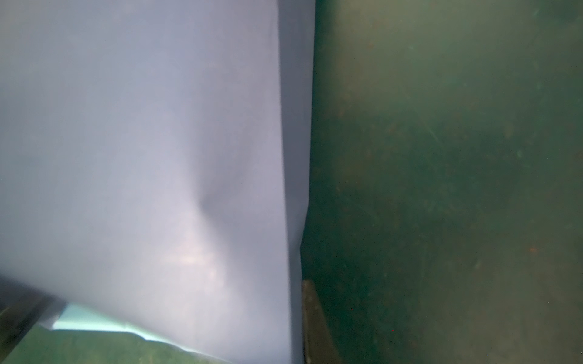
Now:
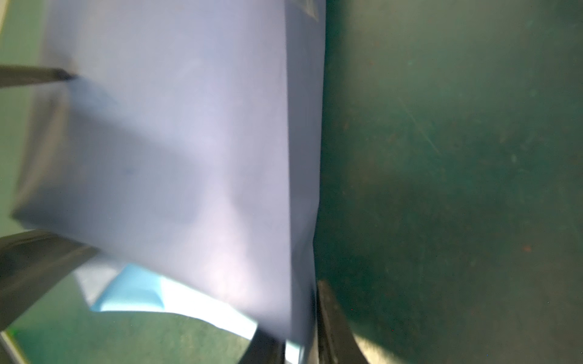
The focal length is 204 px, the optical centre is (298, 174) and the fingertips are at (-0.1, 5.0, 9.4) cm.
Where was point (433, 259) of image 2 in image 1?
[435, 261]
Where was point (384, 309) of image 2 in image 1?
[382, 318]
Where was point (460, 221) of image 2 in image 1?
[463, 220]
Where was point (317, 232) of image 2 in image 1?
[306, 234]
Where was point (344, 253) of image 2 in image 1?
[337, 255]
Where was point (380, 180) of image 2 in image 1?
[379, 174]
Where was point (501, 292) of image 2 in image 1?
[506, 297]
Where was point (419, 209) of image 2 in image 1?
[420, 206]
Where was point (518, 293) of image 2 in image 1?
[523, 297]
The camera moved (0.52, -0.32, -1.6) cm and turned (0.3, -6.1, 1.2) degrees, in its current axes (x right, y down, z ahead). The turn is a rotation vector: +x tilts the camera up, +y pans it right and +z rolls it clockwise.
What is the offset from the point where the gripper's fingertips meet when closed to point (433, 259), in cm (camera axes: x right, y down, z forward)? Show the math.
In image 1: (435, 261)
Lens distortion: small
Without the rotation = (435, 261) rotated by (-0.3, 6.1, -1.2) degrees = (472, 266)
Shift in x = 472 - 433 = 39 px
Pixels from centre = 472 - 298 = 174 px
Depth = (focal length * move right - pixels from centre * move ahead) / shift = (204 * 0.52 - 174 * (-1.6)) / 39 = (106.08 - (-278.4)) / 39 = 384.48 / 39 = 9.9 cm
Right of the camera ≈ 6.5 cm
Down from the camera ≈ 3.8 cm
From the fingertips = (right, down, depth) - fingertips = (6.5, 3.8, 9.9) - (-0.1, 5.0, 9.4) = (6.6, -1.2, 0.5) cm
If I closed now, would that point be between the fingertips? no
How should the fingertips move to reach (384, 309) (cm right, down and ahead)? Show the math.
In image 1: (382, 318)
Lens distortion: small
Without the rotation = (382, 318) rotated by (-0.3, 6.1, -1.2) degrees = (412, 325)
Shift in x = 412 - 384 = 28 px
Pixels from centre = 412 - 298 = 114 px
Depth = (focal length * move right - pixels from centre * move ahead) / shift = (204 * 0.52 - 114 * (-1.6)) / 28 = (106.08 - (-182.4)) / 28 = 288.48 / 28 = 10.3 cm
Right of the camera ≈ 4.4 cm
Down from the camera ≈ 6.4 cm
From the fingertips = (right, down, depth) - fingertips = (4.4, 6.4, 10.3) - (-0.1, 5.0, 9.4) = (4.5, 1.4, 0.9) cm
If I closed now, would that point be between the fingertips? maybe
